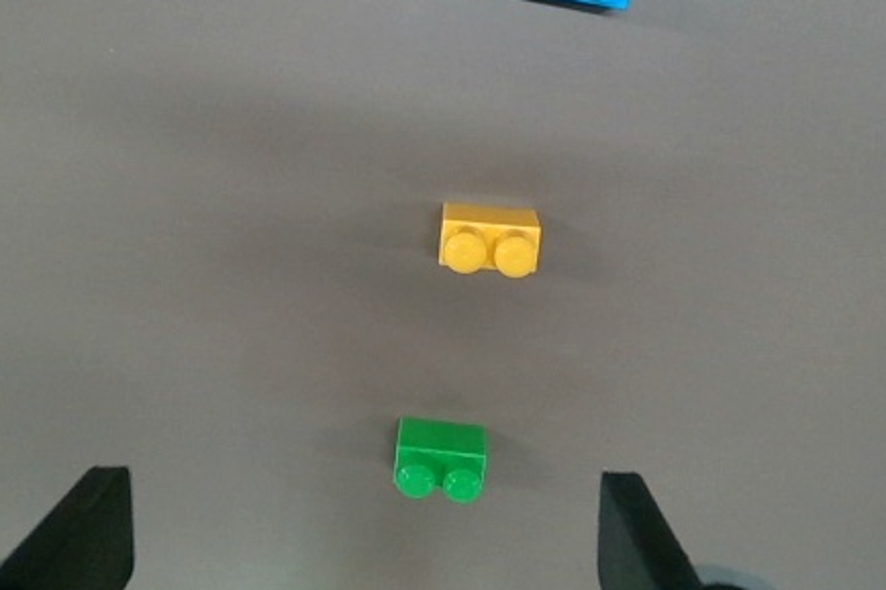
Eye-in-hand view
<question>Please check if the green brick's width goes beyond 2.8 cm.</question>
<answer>Yes.</answer>
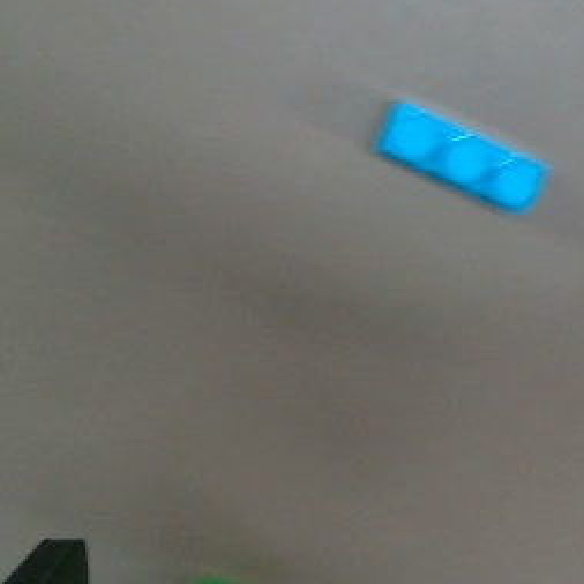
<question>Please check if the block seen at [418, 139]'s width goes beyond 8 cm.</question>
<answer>No.</answer>
